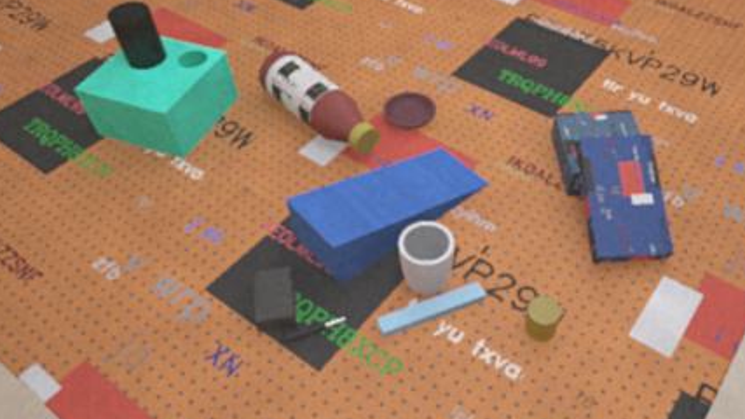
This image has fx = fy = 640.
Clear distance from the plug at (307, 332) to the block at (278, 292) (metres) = 0.006
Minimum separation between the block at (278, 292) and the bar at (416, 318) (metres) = 0.068
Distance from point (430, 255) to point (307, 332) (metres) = 0.129
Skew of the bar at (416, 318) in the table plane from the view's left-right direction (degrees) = 20
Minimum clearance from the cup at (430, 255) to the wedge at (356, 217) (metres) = 0.021
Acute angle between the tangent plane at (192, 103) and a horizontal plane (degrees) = 90
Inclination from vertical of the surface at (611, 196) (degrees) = 69
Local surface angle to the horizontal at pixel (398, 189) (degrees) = 16
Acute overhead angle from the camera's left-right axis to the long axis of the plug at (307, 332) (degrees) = 19
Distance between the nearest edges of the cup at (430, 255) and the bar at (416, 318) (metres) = 0.008
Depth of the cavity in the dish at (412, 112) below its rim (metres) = 0.009
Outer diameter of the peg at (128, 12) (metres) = 0.041
